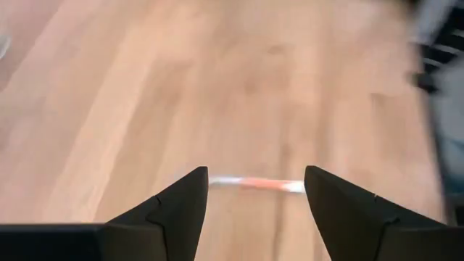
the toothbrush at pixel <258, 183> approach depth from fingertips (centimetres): 14.0
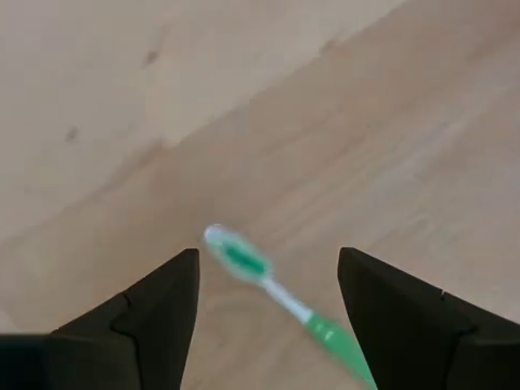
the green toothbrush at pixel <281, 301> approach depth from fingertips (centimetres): 4.4
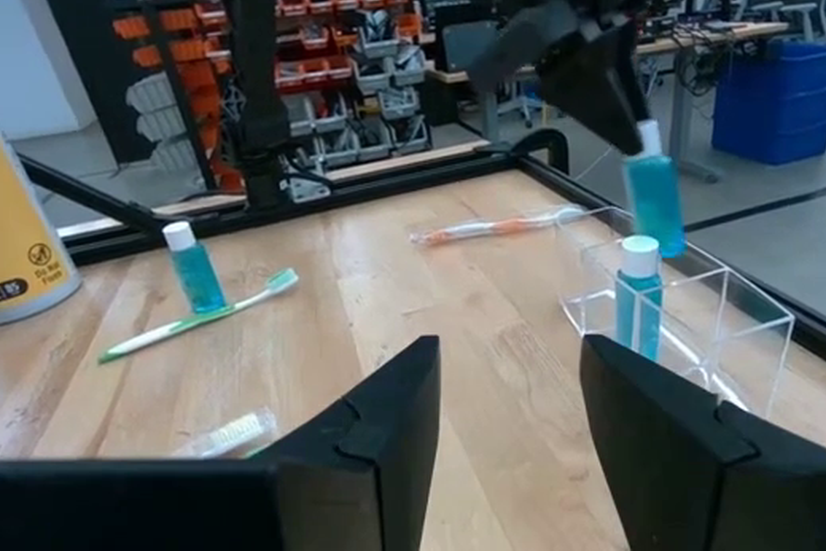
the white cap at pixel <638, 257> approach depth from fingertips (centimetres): 21.4
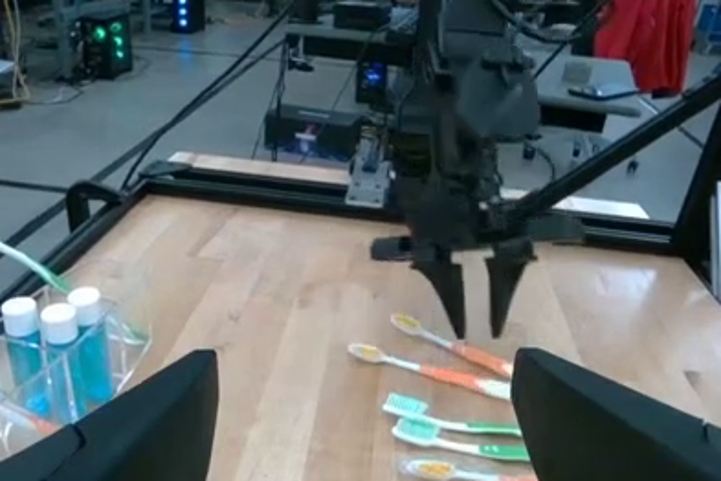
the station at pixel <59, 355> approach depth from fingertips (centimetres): 26.7
